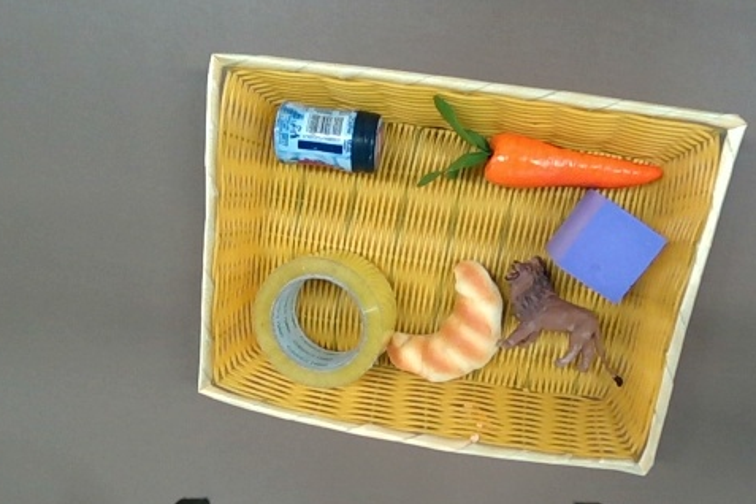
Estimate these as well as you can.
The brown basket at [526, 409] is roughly 377 mm across.
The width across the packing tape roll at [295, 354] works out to 118 mm.
